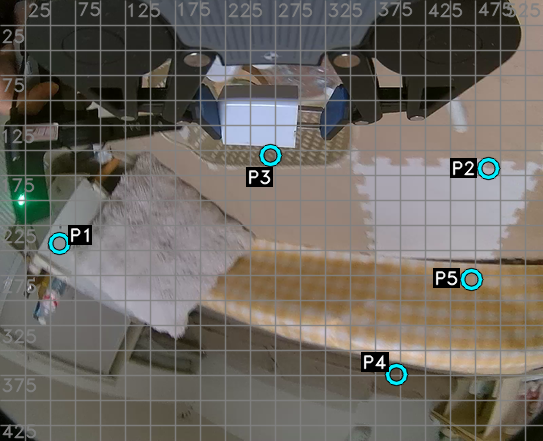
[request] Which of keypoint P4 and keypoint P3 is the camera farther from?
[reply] keypoint P4
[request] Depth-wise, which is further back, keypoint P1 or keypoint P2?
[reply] keypoint P1
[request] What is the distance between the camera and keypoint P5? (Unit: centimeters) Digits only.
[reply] 38.6
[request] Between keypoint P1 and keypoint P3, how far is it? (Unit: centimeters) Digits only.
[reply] 59.0
